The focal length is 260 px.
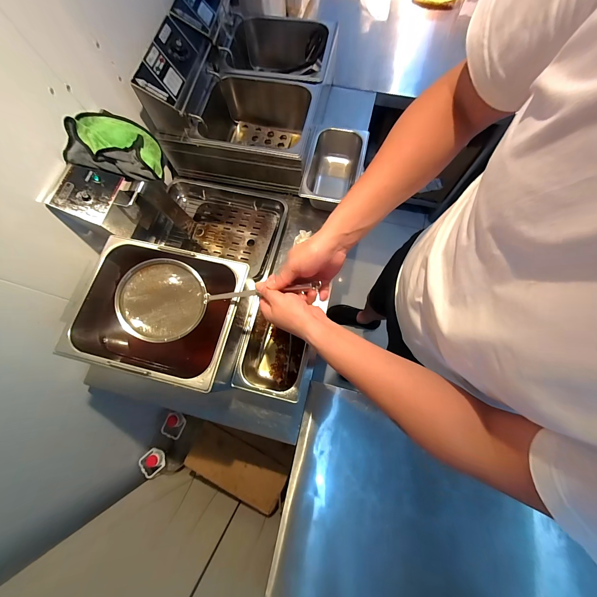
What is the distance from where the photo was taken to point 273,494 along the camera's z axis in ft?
3.300

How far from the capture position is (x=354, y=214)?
1.322 feet

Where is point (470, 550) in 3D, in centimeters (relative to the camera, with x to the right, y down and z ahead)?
(41.5, 60.9, 63.9)

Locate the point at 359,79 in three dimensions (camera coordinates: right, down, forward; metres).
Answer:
(0.222, -0.796, 0.963)

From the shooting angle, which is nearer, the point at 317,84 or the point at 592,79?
the point at 592,79

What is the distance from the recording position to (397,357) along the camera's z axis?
1.247 feet

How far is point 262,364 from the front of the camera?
69.8cm

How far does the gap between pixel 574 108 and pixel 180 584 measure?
112.5cm

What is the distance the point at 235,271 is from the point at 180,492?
103.6cm

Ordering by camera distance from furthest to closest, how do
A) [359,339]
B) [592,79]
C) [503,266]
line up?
[359,339] → [503,266] → [592,79]

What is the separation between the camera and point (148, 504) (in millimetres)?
931

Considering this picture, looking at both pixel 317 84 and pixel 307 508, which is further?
pixel 317 84

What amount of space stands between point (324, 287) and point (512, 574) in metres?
0.825

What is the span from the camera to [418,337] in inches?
16.67

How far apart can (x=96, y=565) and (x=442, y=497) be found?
906 mm

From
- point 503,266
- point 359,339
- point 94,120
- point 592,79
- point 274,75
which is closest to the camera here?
point 592,79

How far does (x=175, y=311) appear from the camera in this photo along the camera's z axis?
531 millimetres

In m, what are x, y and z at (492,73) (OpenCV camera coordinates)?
(0.200, -0.232, 0.273)

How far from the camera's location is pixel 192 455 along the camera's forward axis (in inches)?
40.58

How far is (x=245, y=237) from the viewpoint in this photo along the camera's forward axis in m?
0.755

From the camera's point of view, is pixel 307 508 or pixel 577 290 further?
pixel 307 508

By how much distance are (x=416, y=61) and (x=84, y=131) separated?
1.238 metres

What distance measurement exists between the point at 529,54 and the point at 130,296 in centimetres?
63.4
